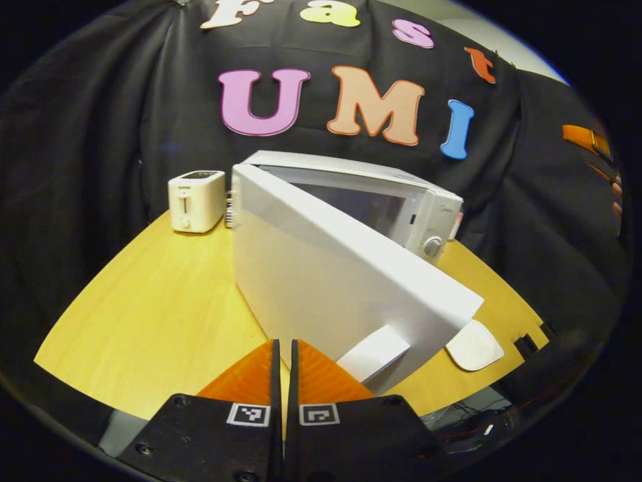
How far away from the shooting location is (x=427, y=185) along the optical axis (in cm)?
38.4

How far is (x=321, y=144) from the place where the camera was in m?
0.696

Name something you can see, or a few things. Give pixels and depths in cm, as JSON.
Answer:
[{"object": "microwave", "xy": [403, 196], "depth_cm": 38.5}, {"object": "table", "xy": [153, 303], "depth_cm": 29.5}, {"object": "door handle", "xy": [374, 354], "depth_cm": 11.3}, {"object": "toaster", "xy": [196, 201], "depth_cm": 49.6}]

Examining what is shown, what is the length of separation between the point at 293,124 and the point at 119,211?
26.38 inches

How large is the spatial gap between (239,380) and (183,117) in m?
0.843

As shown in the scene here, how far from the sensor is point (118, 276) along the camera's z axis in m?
0.318

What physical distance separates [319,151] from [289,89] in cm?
26.7

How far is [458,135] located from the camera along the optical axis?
695 mm

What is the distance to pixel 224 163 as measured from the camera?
69.0 centimetres

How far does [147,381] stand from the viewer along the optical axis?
17.0 cm

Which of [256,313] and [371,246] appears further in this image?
[256,313]

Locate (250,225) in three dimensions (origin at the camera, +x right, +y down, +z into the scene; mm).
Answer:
(-84, -22, 266)

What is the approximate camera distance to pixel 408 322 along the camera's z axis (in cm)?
11.1

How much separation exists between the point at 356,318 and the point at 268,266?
0.130 meters

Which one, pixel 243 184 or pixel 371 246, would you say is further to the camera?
pixel 243 184

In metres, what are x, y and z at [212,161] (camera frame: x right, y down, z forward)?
(-0.359, -0.313, 0.675)

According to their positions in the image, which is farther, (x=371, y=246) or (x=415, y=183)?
(x=415, y=183)

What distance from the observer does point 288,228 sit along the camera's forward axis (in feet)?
0.630
